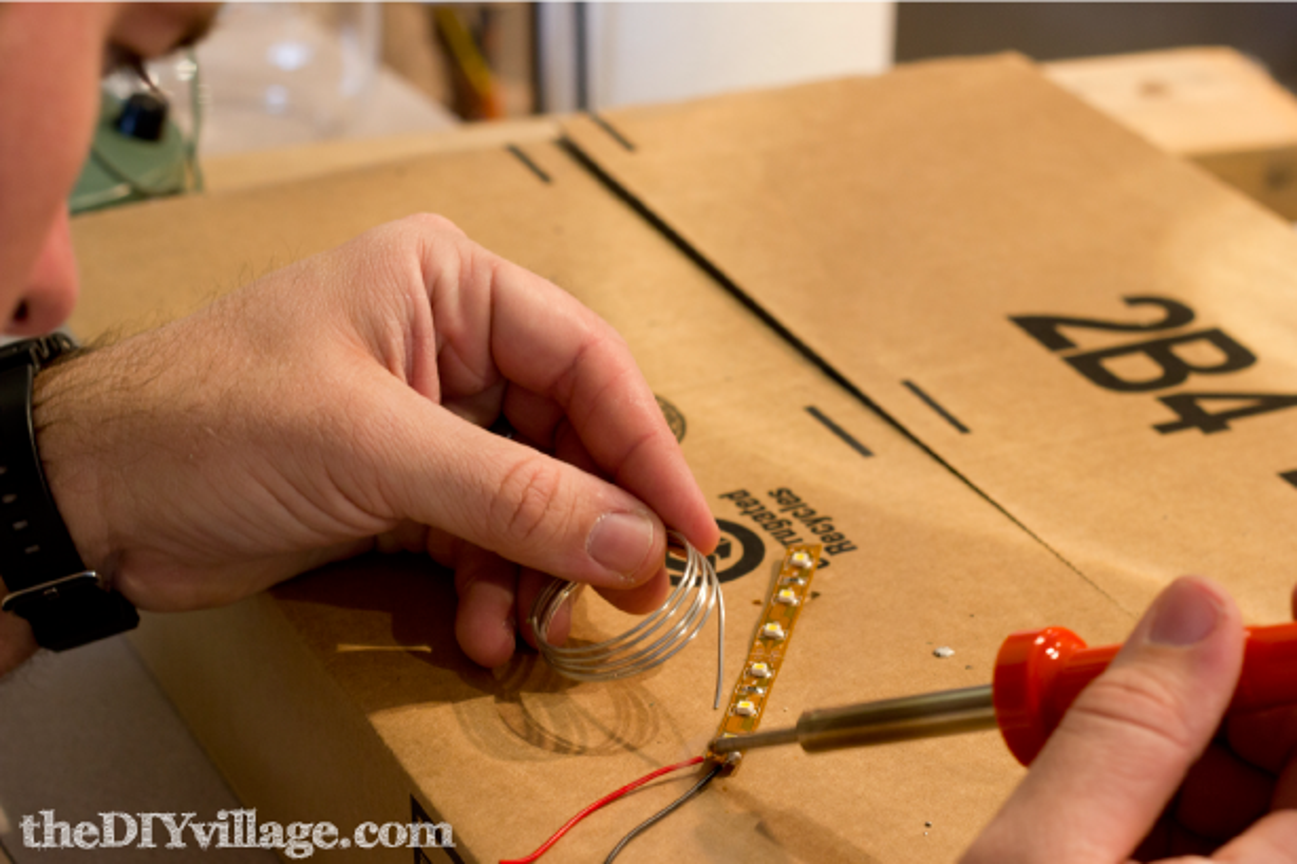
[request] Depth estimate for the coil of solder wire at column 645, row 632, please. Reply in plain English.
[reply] It's roughly 52.7 centimeters from the lens.
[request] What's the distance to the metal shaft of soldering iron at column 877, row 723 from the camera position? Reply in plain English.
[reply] Roughly 46.3 centimeters.
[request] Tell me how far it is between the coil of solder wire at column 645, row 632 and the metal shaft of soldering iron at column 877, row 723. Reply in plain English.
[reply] I'd say 8.5 centimeters.
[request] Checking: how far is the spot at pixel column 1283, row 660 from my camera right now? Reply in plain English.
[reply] Approximately 42.7 centimeters.
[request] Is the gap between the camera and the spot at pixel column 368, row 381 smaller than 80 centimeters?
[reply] yes
